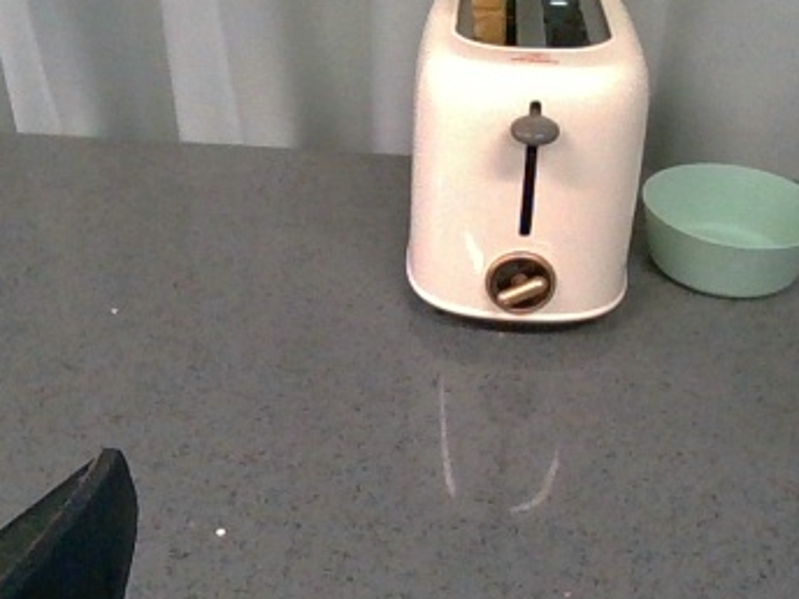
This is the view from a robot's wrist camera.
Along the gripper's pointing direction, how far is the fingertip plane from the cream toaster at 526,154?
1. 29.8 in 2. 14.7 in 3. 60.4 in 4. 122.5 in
2.
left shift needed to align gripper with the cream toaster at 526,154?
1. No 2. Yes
1.
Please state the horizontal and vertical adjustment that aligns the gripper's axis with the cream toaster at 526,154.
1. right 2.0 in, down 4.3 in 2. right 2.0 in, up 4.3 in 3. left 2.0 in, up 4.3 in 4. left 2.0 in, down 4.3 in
1.
